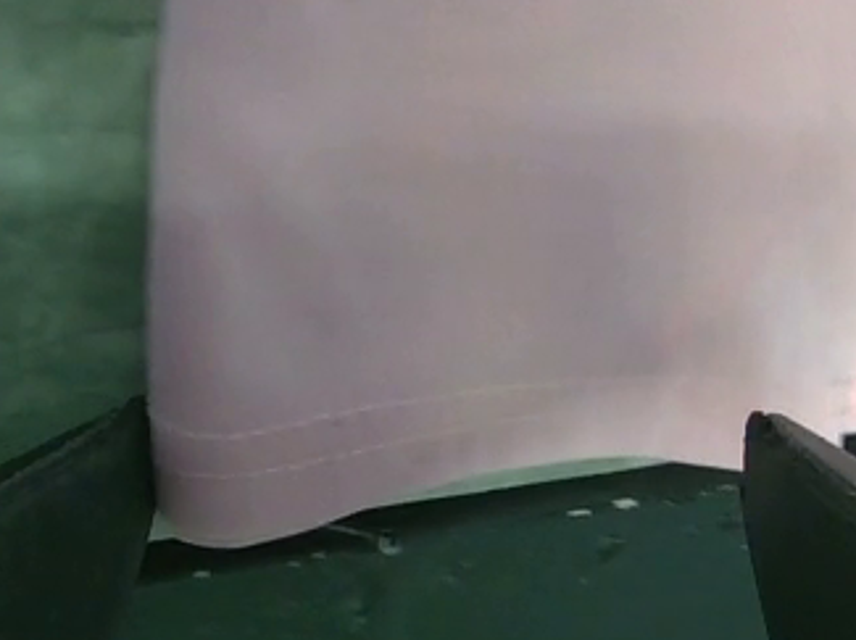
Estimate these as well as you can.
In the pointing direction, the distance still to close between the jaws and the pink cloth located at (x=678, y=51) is 2.0 inches.
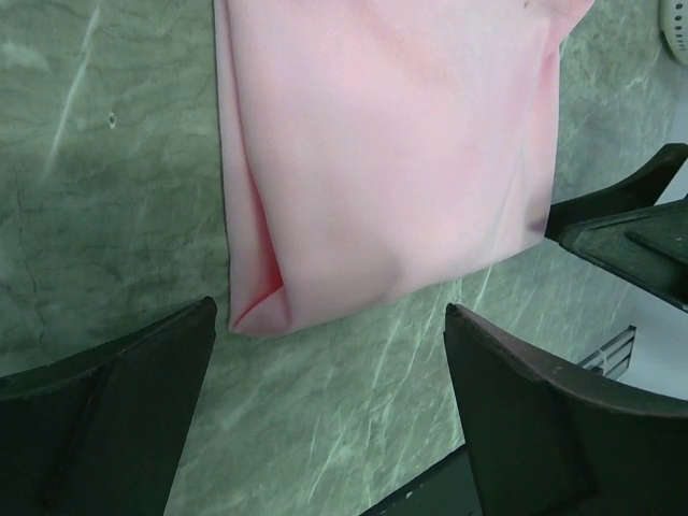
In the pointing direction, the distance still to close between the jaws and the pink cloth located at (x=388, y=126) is 2.7 inches.
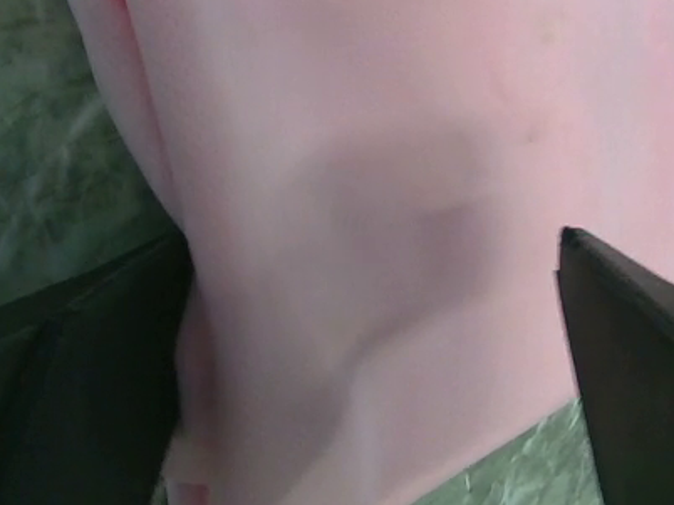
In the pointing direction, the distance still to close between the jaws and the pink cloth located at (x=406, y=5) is 1.9 inches.
